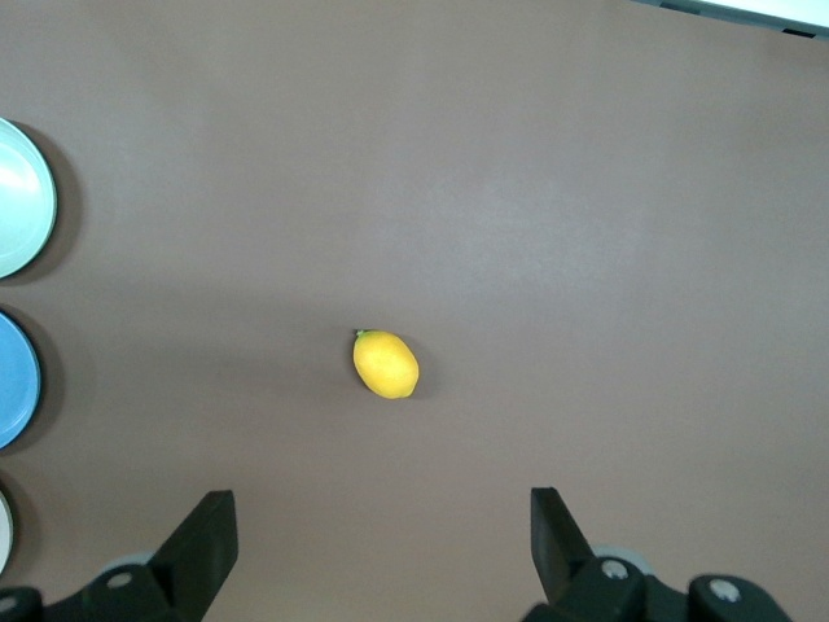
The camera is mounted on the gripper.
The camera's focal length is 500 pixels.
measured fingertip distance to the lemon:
0.39 m
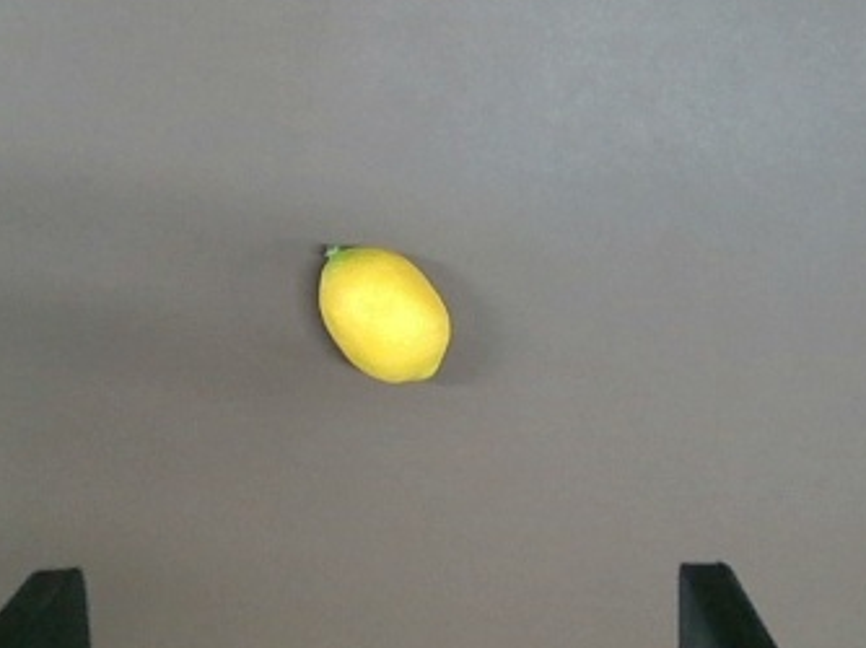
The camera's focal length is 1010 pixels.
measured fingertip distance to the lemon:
0.39 m
